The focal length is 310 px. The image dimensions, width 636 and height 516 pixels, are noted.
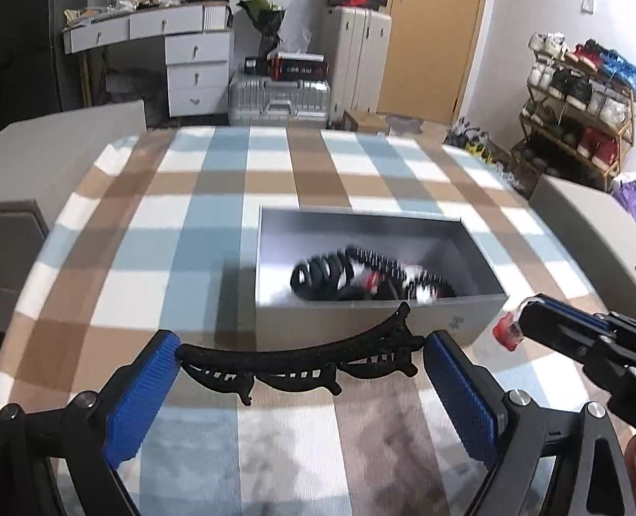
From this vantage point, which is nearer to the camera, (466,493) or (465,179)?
(466,493)

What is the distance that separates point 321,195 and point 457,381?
31.9cm

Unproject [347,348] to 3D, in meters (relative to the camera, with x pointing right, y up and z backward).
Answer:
(0.011, -0.032, -0.106)

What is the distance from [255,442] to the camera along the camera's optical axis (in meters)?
0.167

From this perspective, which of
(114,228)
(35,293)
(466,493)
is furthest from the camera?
(114,228)

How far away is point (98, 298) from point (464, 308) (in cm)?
28.9

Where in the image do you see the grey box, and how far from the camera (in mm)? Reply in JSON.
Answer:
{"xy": [454, 319], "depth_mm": 204}

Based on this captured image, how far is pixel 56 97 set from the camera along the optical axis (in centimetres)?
111.5

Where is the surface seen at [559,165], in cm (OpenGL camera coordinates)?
(124.4, 45.6, -119.3)

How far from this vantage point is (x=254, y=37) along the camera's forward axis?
1536 millimetres

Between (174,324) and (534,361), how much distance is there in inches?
12.51

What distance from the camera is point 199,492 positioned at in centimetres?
13.5

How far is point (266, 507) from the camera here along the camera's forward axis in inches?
5.38

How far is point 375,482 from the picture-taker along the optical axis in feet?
0.509

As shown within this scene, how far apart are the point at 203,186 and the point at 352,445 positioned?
324mm

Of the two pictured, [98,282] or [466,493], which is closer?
[466,493]

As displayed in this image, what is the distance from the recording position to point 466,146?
1593 mm

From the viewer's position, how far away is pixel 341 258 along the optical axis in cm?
23.5

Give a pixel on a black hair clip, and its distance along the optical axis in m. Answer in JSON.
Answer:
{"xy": [302, 362], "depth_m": 0.102}
